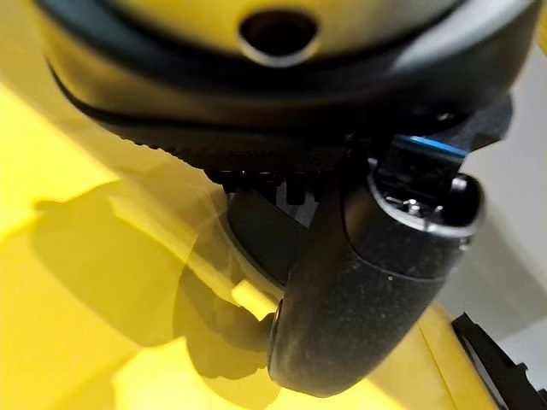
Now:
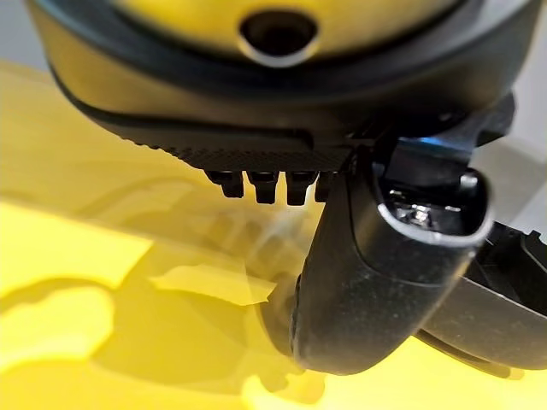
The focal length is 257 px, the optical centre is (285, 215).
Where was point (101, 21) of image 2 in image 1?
on the gripper
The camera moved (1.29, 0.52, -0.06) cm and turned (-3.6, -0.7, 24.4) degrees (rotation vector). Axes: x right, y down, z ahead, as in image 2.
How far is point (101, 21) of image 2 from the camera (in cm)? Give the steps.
In image 1: it moves with the camera, so can't triangulate
Estimated depth: about 4.4 cm
